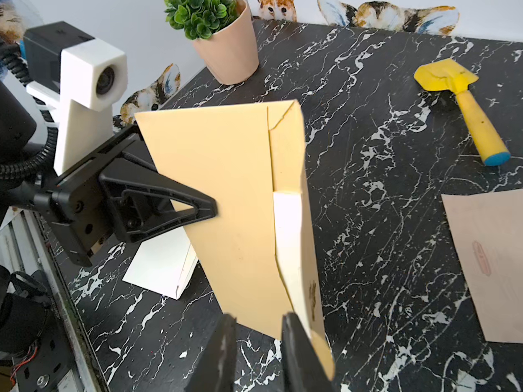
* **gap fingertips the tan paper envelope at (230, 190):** 8.8 centimetres
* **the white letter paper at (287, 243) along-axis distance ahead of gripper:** 7.0 centimetres
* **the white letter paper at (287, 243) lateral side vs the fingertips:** right
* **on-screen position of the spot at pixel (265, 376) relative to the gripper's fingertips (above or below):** below
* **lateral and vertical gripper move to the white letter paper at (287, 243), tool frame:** 1.6 centimetres to the right, 2.7 centimetres down
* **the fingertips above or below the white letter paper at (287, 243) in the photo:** below
